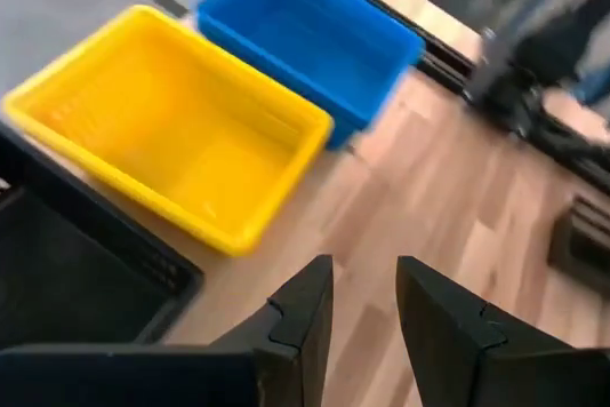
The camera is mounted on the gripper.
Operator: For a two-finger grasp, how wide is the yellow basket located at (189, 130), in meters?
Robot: I'd estimate 0.163 m.
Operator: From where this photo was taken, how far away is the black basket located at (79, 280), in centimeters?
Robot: Maybe 24.0 cm.
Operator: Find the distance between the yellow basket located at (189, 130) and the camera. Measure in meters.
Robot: Approximately 0.293 m.
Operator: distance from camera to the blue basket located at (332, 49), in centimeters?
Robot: Roughly 37.0 cm from the viewpoint.
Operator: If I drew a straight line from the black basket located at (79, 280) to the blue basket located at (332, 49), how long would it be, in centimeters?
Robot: 29.5 cm
